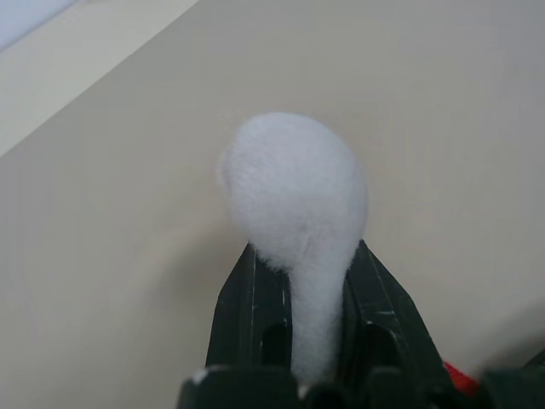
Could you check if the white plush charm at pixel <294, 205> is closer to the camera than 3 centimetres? no
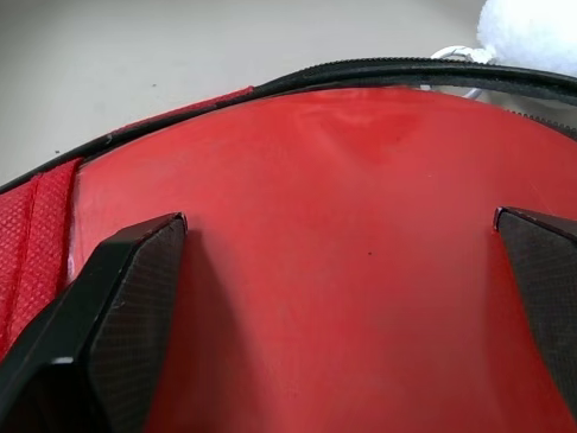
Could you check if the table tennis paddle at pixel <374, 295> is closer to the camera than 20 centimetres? yes
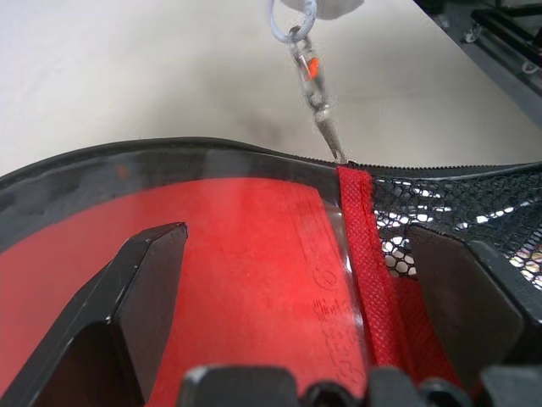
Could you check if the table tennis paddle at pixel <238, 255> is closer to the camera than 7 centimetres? no
